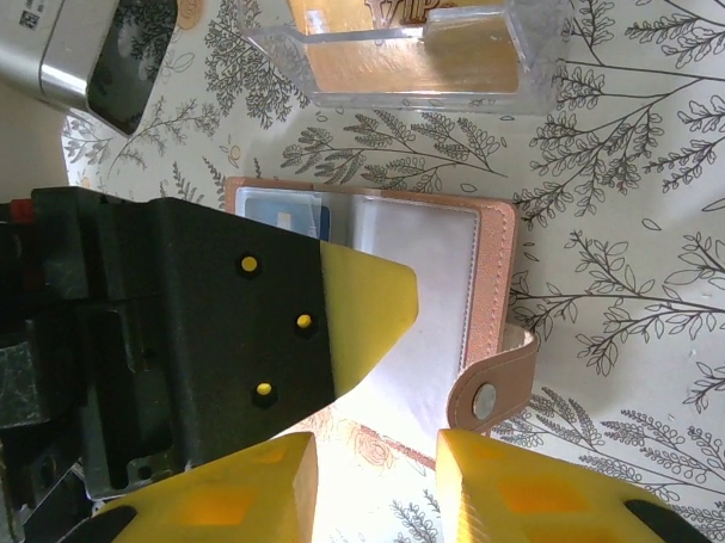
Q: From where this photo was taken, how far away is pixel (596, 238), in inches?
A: 5.8
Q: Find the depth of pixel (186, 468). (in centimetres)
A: 10.0
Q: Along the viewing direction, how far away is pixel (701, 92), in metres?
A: 0.128
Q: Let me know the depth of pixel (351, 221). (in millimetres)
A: 194
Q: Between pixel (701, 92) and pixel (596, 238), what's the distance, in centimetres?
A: 4.9
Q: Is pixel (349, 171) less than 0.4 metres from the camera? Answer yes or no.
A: yes
